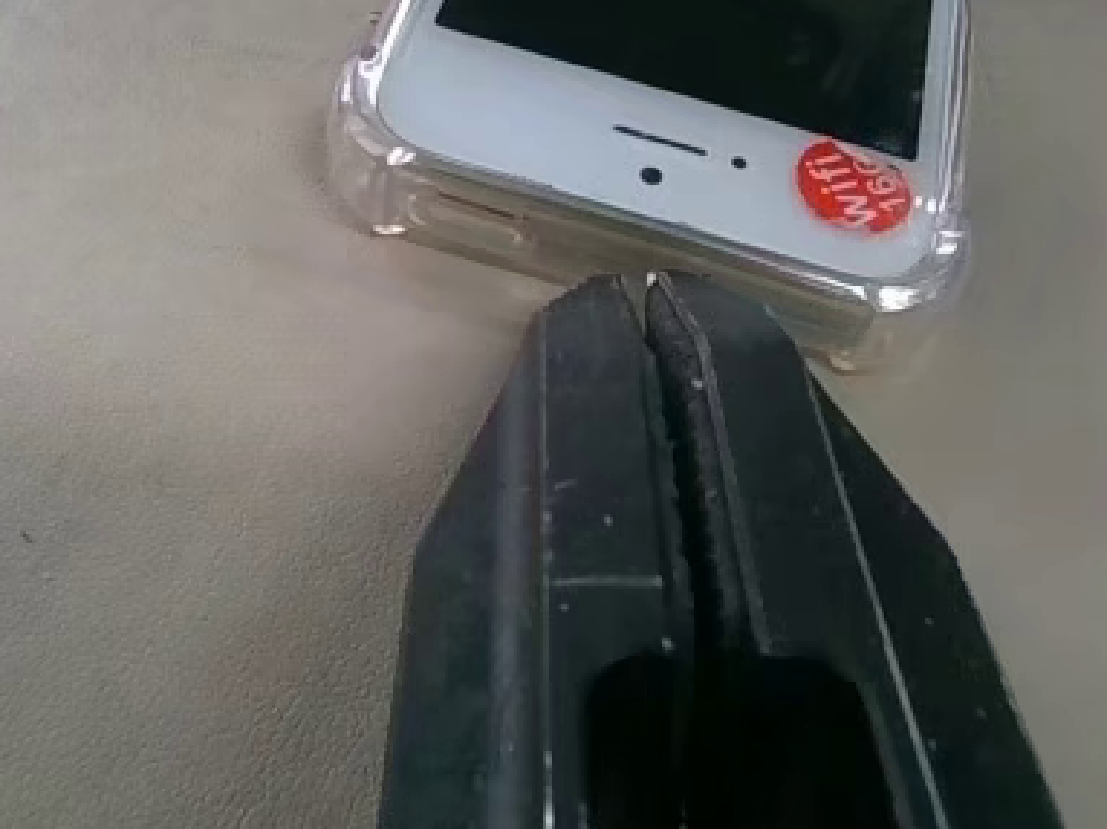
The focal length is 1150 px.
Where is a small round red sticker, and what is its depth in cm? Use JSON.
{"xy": [862, 194], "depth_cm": 11.2}
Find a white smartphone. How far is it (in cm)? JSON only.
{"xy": [683, 18], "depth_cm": 12.1}
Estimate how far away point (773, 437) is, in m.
0.07
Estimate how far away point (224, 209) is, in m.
0.11
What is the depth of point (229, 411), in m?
0.10
